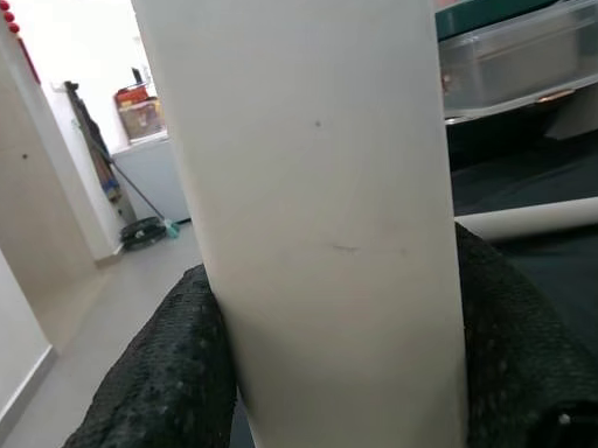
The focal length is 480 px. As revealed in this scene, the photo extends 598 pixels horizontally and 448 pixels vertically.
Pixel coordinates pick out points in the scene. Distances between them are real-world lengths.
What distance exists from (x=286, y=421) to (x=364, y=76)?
57 mm

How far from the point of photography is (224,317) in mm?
75

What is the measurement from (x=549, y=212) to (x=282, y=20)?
56.6 cm

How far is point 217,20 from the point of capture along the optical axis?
6.4cm

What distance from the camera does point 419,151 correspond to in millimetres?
66

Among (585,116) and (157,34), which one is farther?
(585,116)

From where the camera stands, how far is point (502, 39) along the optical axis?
835mm

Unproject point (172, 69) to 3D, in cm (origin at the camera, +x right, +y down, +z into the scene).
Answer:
(-1.8, -2.2, 6.6)

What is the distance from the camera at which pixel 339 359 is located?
0.242 ft

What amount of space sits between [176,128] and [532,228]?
56.5 centimetres

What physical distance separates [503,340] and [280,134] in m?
0.041

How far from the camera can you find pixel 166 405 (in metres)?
0.058

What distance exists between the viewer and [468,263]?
0.250ft

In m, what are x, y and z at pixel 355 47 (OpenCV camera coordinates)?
(0.008, -0.024, 0.064)

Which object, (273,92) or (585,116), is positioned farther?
(585,116)

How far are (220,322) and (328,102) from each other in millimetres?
38

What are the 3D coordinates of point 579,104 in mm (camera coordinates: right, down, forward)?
(538, -229, 900)

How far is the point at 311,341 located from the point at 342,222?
2.0 centimetres

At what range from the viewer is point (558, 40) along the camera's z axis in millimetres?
857

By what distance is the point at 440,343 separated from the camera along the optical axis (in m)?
0.071
